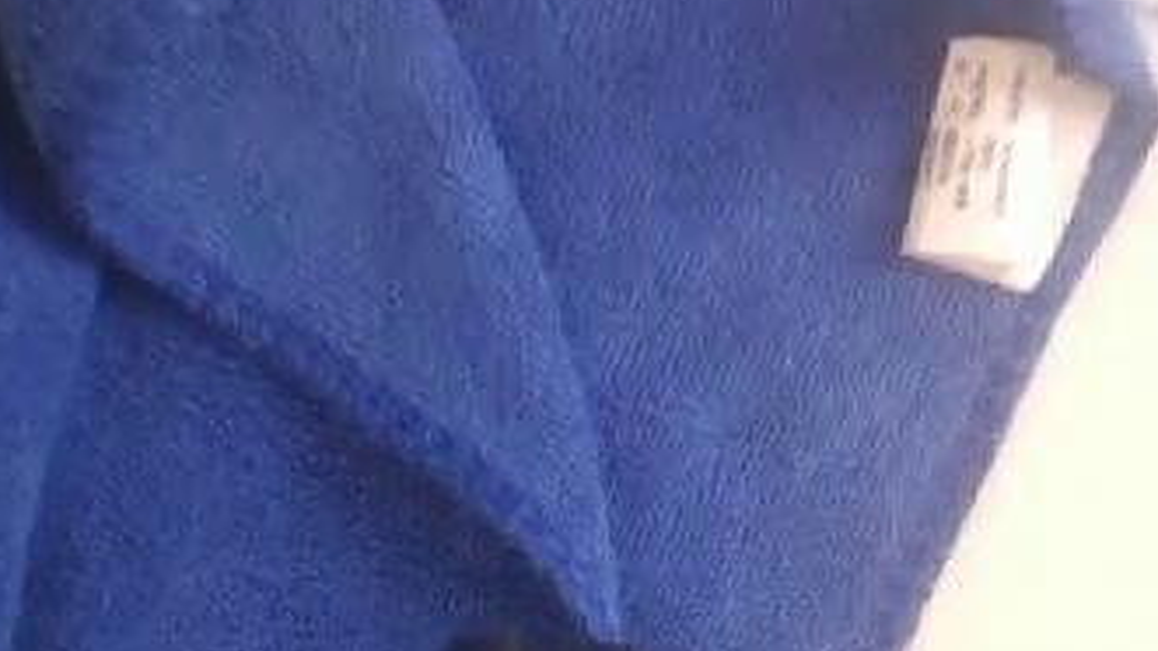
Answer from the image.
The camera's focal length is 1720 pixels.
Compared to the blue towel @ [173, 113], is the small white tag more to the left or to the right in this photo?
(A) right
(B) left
(A) right
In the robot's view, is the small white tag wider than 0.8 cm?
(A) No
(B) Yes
(B) Yes
